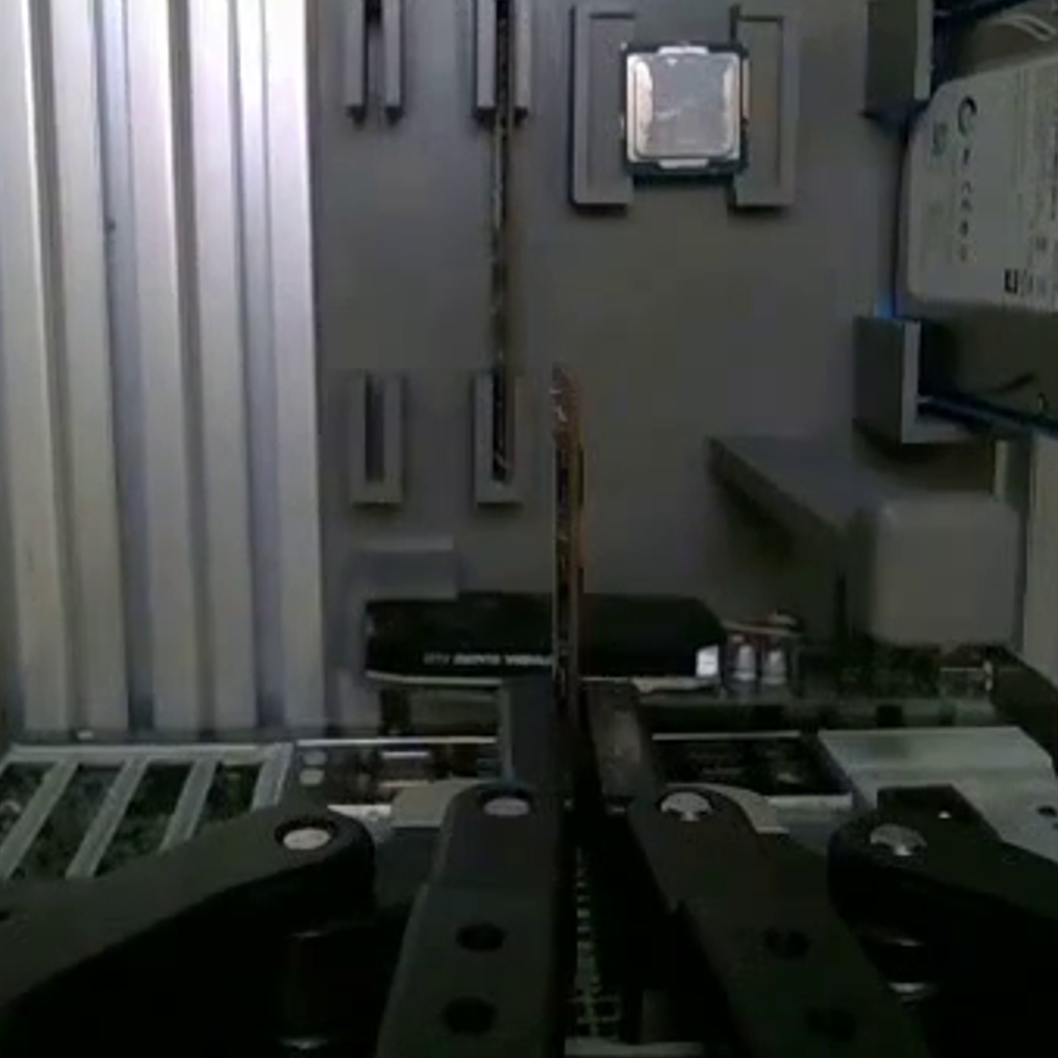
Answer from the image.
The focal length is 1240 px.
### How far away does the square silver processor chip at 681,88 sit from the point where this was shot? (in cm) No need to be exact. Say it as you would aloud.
Thirty-four centimetres.

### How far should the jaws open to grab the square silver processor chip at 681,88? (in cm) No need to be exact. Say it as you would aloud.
Three centimetres.

